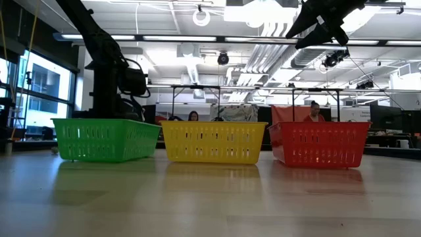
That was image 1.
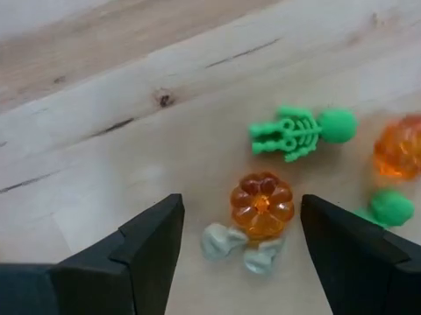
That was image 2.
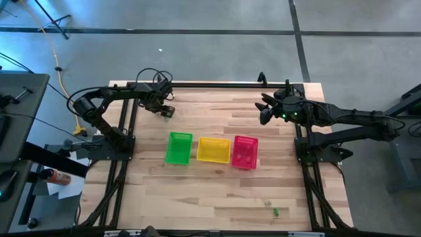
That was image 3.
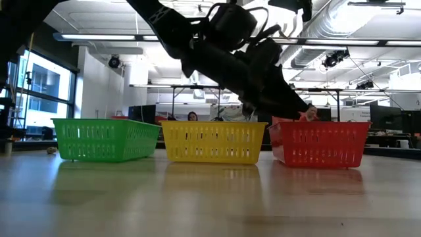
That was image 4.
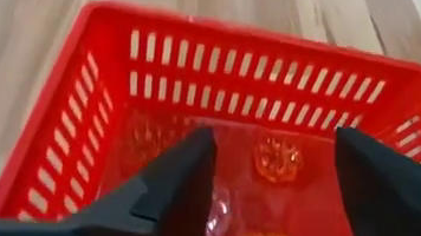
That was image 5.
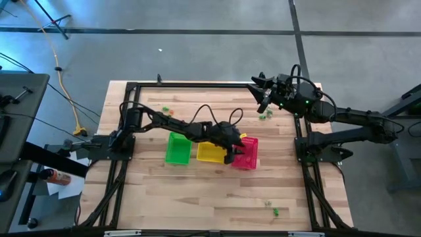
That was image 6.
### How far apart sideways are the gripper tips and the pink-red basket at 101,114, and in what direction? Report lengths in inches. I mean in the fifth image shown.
left: 2.8 inches

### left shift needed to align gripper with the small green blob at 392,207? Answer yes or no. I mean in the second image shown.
no

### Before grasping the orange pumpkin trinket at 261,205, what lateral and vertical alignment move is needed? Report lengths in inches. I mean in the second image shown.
right: 0.2 inches; up: 0.1 inches

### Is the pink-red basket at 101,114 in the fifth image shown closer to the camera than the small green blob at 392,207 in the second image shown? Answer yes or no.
no

